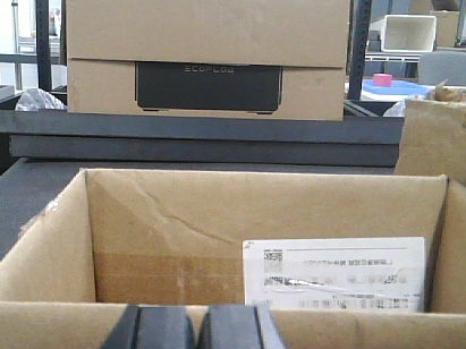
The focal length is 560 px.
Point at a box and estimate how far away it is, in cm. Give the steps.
Location: (208, 49)
Endpoints: (67, 44), (346, 54)
Size in pixels = sqrt((346 - 67)^2 + (54 - 44)^2) = 279 px
Real size: about 47.7 cm
Depth = focal length * real size / size in pixels = 560 * 47.7 / 279 = 95.7 cm
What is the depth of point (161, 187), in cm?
31.5
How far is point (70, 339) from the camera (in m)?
0.177
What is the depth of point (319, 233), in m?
0.314
